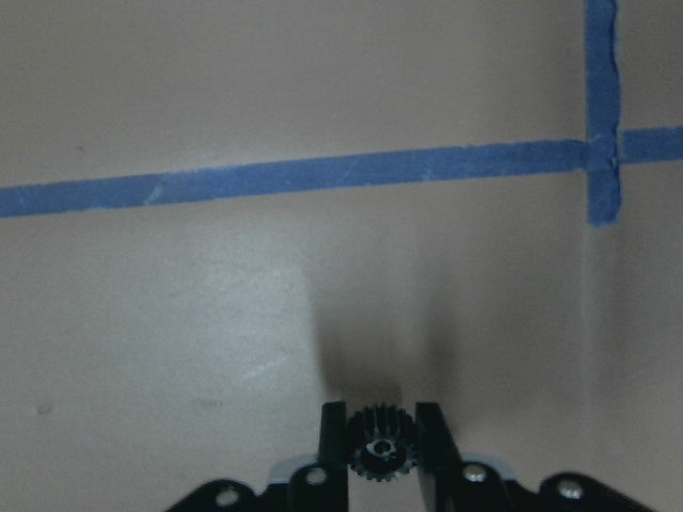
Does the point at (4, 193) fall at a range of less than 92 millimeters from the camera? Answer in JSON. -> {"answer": false}
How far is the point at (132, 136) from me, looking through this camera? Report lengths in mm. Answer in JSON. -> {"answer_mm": 162}
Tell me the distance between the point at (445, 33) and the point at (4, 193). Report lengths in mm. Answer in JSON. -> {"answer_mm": 154}
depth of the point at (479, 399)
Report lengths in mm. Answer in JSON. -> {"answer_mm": 161}
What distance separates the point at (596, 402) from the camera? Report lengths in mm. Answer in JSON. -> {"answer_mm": 158}
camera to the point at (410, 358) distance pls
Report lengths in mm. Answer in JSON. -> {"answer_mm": 162}
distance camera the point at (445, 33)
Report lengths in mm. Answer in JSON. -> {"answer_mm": 149}
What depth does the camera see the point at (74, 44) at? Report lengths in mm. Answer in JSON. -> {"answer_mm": 160}
